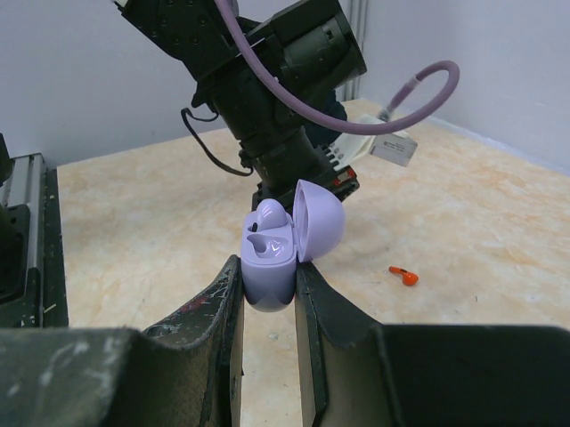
Comparing how far the spot at pixel (321,149) and the spot at pixel (406,76) are from the camera, the nearer is the spot at pixel (321,149).
The actual distance between the spot at pixel (541,58) and the spot at pixel (519,116) is close to 9 cm.
The depth of the spot at pixel (428,259) is 40 cm.
Relative to the camera, the spot at pixel (519,116) sits at a depth of 60 cm.
The spot at pixel (141,300) sits 36 cm from the camera.
